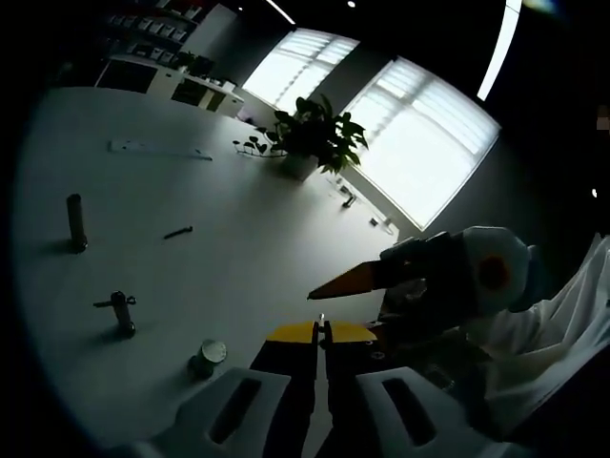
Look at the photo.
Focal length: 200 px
Along the viewing direction, how far away is the surface at (301,93), in meters?

~2.56 m

The surface at (416,111) is how far from the camera, in meters?

~1.92 m

does the surface at (469,193) sit closer to the lens than the surface at (346,99) does
Answer yes or no.

Yes

How far is the surface at (416,111) away from the surface at (428,144), in meters?

~0.46 m

I'd like the distance from the camera to the surface at (424,177). Answer in meters.

~2.02 m

What distance is the surface at (428,144) from the camera at, in meters?

~1.94 m

Estimate the distance that separates the surface at (301,93) and the surface at (346,99). Answer in meters.

~0.81 m

For this image, determine the depth of the surface at (331,326). Answer in meters.

~0.10 m

